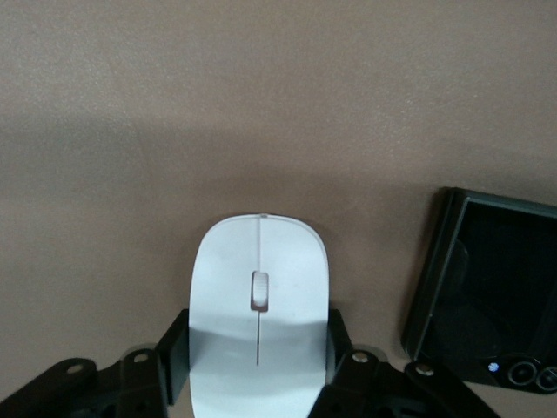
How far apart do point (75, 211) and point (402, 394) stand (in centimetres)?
14.4

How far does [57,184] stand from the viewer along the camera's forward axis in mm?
141

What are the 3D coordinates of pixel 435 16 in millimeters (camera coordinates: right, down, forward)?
(60, -76, 129)

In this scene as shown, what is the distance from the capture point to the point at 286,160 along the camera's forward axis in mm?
140

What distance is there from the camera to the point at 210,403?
139mm

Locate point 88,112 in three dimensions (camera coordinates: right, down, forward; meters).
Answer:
(-0.078, -0.040, 0.135)

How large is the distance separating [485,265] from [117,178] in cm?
15.8

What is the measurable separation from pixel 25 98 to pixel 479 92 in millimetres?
183

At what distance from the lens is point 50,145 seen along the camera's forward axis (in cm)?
13.8

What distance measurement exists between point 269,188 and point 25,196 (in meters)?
0.10

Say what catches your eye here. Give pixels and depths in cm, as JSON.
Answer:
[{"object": "white mouse", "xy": [258, 261], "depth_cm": 13.4}]

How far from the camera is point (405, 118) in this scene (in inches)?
5.38

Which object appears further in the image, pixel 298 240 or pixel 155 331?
pixel 155 331

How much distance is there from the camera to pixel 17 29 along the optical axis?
129 millimetres

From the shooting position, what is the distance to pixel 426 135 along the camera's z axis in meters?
0.14

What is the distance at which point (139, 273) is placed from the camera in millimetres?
149
